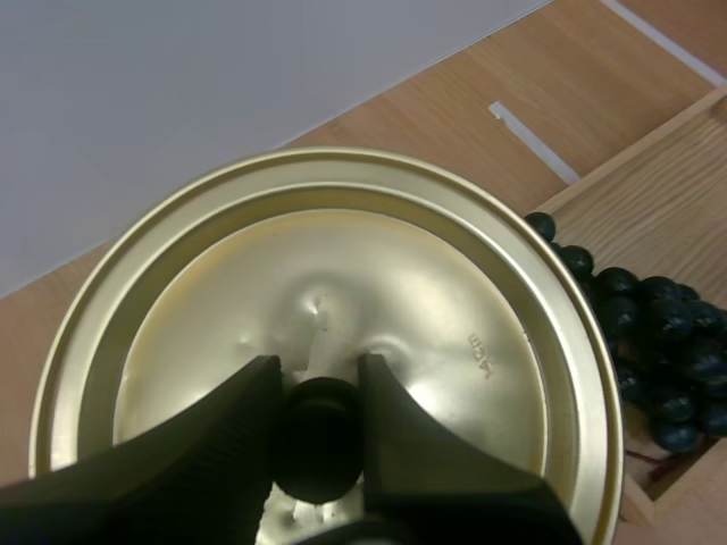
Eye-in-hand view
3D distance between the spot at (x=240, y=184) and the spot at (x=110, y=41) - 7 in
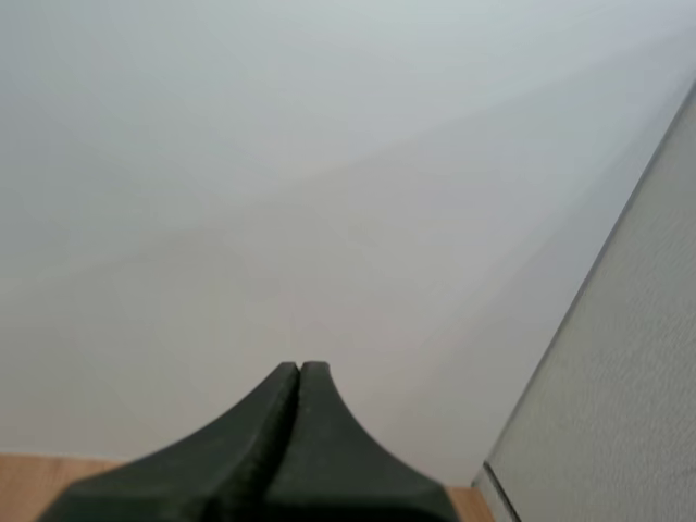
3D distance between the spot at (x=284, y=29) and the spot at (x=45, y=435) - 19 in
